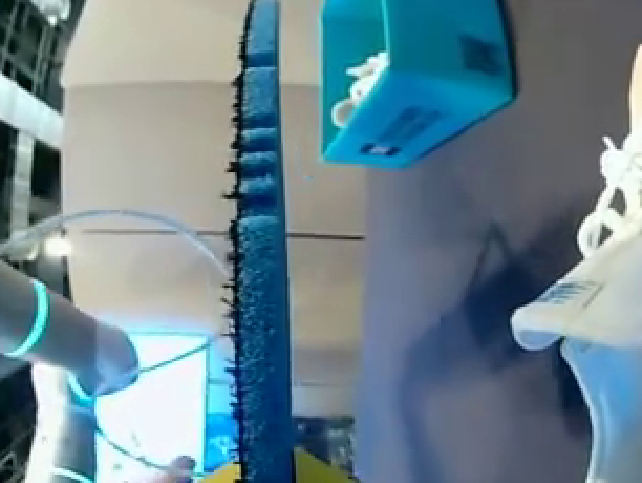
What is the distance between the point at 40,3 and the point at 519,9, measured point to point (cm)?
Approximately 787.2 centimetres.
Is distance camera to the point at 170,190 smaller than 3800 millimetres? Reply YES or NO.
YES.
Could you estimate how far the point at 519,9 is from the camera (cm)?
Approximately 38.4 centimetres.
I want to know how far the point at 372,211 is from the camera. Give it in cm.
Approximately 92.2 centimetres.
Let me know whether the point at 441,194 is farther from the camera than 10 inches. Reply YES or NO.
YES.
